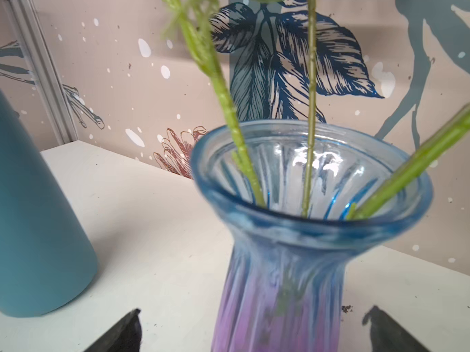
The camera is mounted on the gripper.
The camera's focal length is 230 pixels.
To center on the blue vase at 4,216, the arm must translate left.
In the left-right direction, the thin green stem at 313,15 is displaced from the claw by 8.2 centimeters right.
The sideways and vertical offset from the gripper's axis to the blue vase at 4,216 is 21.8 centimeters left and 2.1 centimeters down.
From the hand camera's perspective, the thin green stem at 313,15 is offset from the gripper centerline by 14.8 centimeters up.
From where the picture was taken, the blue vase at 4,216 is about 19.9 centimeters away.
